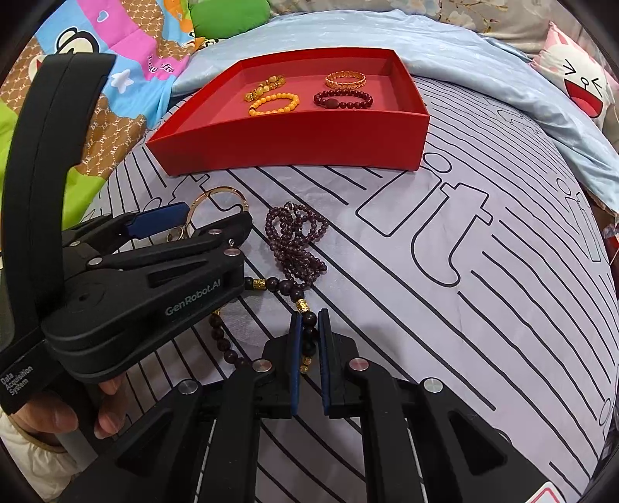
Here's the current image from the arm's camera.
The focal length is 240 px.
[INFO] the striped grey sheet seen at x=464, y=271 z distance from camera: 12.8 cm
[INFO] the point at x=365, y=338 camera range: 12.1 cm
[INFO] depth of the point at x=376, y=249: 14.4 cm
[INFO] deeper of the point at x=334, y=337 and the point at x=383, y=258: The point at x=383, y=258
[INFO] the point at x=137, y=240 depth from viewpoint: 18.1 cm
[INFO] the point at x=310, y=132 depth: 15.3 cm
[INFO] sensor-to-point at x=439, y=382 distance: 6.3 cm
